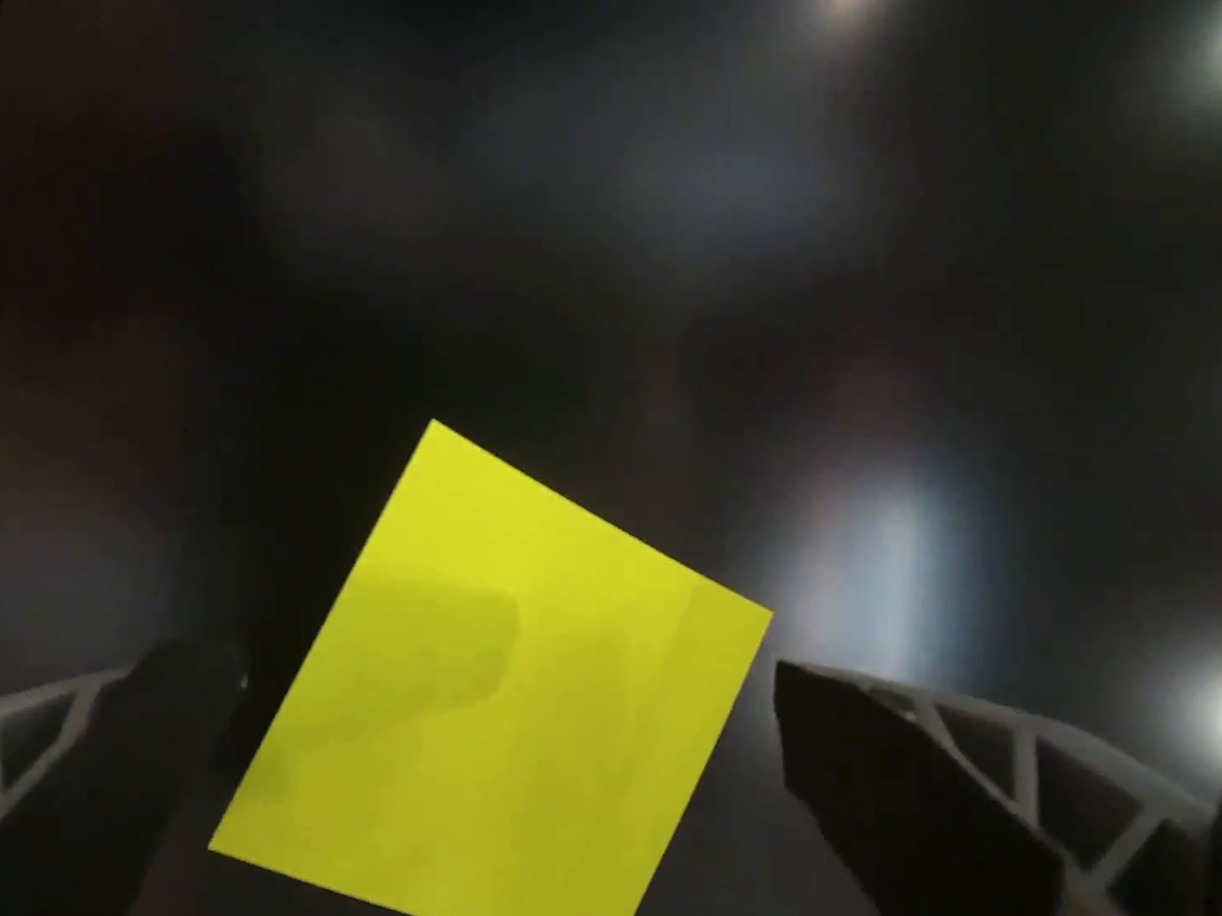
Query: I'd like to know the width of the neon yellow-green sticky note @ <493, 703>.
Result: 7.4 cm
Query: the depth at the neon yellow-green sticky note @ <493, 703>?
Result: 14.5 cm
